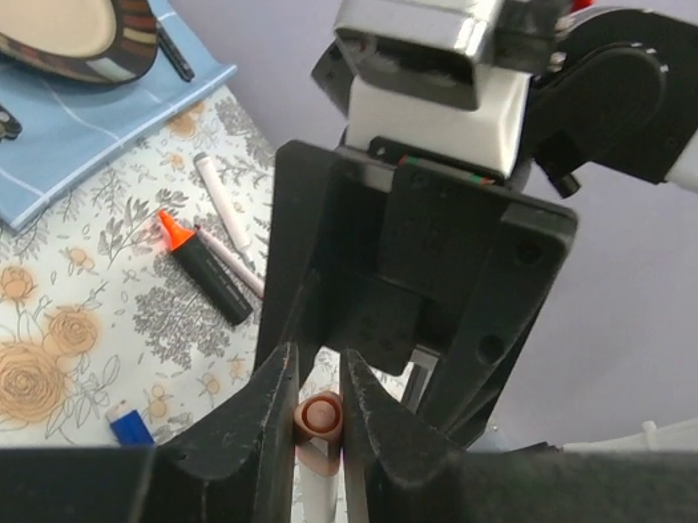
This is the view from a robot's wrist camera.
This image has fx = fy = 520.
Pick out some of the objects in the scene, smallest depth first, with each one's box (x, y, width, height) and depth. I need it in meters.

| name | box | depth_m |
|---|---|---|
| blue marker | [106, 401, 50, 45] | 0.283 |
| black and orange marker | [158, 210, 95, 116] | 0.375 |
| white pen | [194, 153, 57, 107] | 0.441 |
| black knife | [157, 24, 38, 59] | 0.479 |

